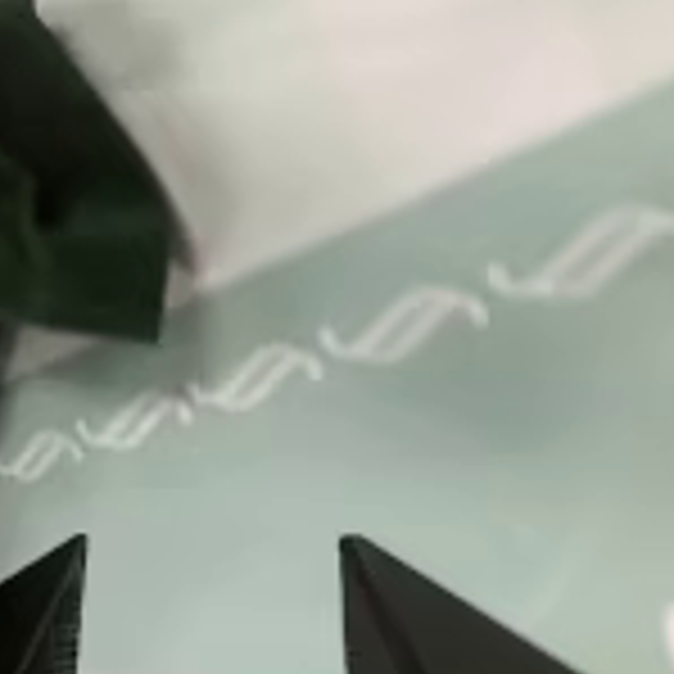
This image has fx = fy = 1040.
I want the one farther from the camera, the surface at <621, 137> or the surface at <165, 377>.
the surface at <165, 377>
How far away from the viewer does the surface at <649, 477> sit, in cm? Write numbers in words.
eighteen centimetres
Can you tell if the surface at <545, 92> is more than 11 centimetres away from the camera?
yep
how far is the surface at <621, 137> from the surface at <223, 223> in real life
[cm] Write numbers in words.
seven centimetres
